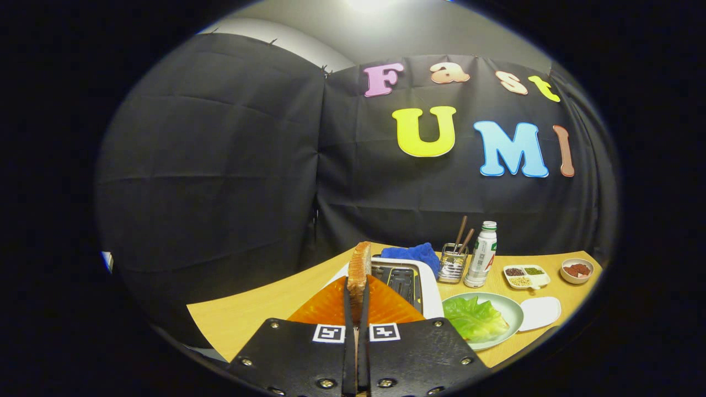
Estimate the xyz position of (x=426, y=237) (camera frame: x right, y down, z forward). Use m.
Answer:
(0.312, 0.170, 0.781)

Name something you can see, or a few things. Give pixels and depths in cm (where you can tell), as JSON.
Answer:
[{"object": "leafy greens", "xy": [473, 320], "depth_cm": 20.7}, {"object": "small bowl", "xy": [576, 270]}, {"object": "orange plate", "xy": [326, 310], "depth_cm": 8.4}, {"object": "pale green plate", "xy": [512, 310]}, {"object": "white toaster", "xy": [431, 295], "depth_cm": 15.3}, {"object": "blue cloth", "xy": [415, 253], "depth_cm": 51.3}]

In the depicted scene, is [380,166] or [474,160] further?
[380,166]

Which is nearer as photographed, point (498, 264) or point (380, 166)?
point (498, 264)

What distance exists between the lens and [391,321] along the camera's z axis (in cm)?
7.3

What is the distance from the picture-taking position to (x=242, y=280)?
0.67 metres

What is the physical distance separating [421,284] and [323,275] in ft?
1.24

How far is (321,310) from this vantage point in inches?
3.30

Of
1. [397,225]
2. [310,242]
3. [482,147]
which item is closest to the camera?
[482,147]

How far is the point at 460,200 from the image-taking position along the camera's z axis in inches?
27.20

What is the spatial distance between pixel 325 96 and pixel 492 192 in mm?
1169

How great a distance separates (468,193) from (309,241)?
0.92m

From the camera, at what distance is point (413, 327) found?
6.0 cm

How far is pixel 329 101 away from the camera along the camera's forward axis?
0.98m

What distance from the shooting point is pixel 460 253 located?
1.447 ft

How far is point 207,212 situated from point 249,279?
1.406 feet

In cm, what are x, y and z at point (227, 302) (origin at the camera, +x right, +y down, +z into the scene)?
(-29.4, 24.9, 26.4)

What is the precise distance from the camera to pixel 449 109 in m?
0.68
